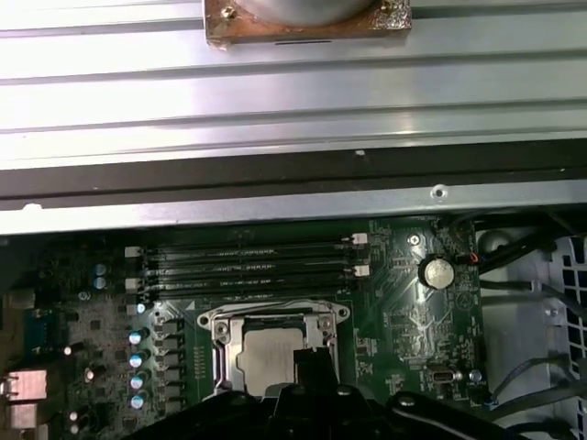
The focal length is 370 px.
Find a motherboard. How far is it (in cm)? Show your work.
Pixel: (156, 320)
Endpoints: (24, 341), (481, 310)
Size in the image = sqrt((481 - 24)^2 + (341 - 310)^2) = 458 px
True size: about 30.5 cm
Distance from the camera = focal length * true size / size in the image = 370 * 30.5 / 458 = 24.6 cm
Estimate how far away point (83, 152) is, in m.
0.279
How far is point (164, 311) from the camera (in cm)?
24.7
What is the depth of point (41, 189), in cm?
10.1
